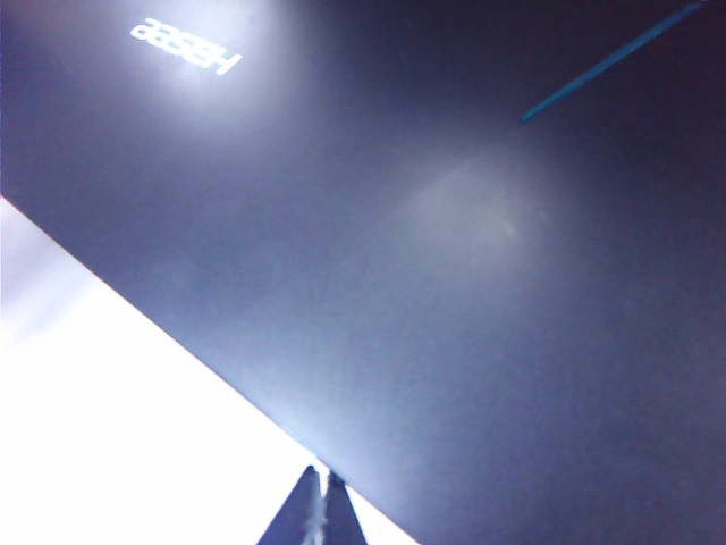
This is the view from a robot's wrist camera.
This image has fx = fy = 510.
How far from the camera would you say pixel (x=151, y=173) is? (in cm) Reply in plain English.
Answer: The range from the camera to pixel (x=151, y=173) is 14.0cm.
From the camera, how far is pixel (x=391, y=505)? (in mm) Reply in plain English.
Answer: Pixel (x=391, y=505) sits 90mm from the camera.
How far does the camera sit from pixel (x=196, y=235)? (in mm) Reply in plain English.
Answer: The z-distance from the camera to pixel (x=196, y=235) is 126mm.
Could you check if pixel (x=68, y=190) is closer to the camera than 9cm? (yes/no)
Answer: no
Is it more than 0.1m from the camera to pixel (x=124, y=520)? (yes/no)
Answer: yes
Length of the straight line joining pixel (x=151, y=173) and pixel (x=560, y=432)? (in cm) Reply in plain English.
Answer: The actual distance between pixel (x=151, y=173) and pixel (x=560, y=432) is close to 11.8cm.
